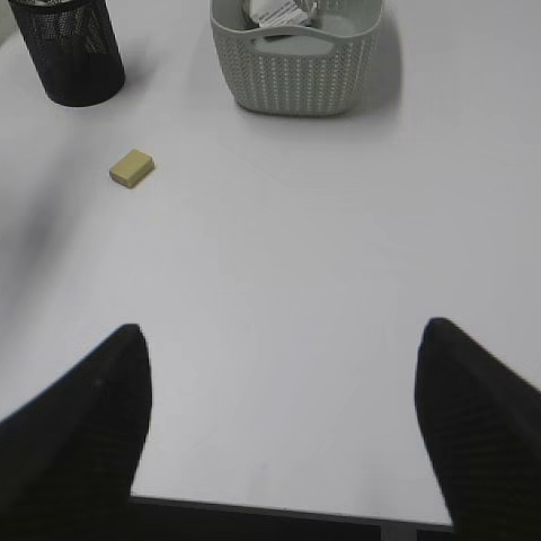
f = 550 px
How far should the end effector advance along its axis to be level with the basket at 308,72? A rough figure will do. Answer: About 39 cm.
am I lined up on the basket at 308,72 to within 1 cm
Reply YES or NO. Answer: NO.
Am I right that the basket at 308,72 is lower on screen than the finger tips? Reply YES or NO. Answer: NO.
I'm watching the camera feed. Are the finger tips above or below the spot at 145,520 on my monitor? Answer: Above.
